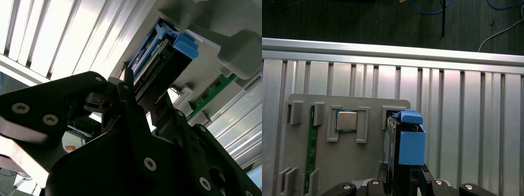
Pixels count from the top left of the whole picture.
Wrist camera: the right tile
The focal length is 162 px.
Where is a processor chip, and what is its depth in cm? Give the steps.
Location: (346, 121)
Opposite edges: (336, 120), (357, 122)
Size in the image = √((357 − 336)² + (122 − 120)²) = 21 px
Real size ≈ 3.2 cm
Distance from the camera = focal length × real size ÷ size in the image = 162 × 3.2 ÷ 21 = 24.7 cm
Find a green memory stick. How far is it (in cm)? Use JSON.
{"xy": [311, 147], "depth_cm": 24.8}
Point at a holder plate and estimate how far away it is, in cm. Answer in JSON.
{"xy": [344, 171], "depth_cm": 26.5}
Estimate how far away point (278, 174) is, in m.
0.262
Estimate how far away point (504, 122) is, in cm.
29.5
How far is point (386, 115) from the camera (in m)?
0.264
